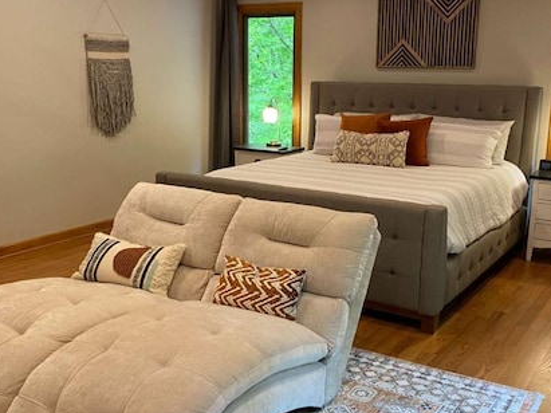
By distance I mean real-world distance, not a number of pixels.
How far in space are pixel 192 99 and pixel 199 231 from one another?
3636mm

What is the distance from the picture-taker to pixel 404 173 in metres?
4.32

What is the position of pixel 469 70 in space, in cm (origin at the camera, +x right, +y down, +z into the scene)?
(161, -113, 521)

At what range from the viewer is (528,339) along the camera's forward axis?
3.26 meters

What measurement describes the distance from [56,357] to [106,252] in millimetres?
885

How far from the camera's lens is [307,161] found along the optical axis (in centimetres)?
488

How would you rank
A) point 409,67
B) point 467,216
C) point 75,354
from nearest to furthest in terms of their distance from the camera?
point 75,354 < point 467,216 < point 409,67

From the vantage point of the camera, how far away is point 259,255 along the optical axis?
273 centimetres

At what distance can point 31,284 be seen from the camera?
2691 millimetres

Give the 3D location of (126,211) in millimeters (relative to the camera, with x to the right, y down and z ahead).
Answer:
(-732, 23, 3136)

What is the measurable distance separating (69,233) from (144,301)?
286cm

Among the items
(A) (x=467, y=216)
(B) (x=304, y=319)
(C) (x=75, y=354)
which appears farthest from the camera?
(A) (x=467, y=216)

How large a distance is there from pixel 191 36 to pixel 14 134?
217 cm

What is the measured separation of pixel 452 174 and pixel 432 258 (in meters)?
1.19

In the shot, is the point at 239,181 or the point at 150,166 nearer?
the point at 239,181

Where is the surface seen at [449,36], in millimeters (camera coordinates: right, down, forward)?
(1448, -1407, 5224)

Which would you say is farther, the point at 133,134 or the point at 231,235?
the point at 133,134

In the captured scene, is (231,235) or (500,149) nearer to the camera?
(231,235)

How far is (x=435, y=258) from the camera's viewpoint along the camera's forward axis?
321 centimetres

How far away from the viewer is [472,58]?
17.0 feet

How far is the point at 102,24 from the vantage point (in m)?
5.19

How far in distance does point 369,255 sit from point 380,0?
11.6 feet

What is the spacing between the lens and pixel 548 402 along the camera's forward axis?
103 inches
